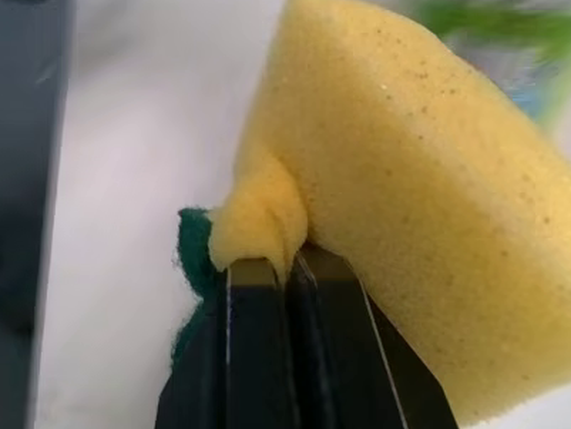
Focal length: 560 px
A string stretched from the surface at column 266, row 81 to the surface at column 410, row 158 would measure 3.1 cm.
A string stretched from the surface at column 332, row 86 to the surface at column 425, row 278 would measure 3.2 cm.
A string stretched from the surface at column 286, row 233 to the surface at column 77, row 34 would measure 26.9 cm.
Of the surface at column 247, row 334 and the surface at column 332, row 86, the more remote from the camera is the surface at column 332, row 86.
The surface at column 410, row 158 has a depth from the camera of 8.0 cm.
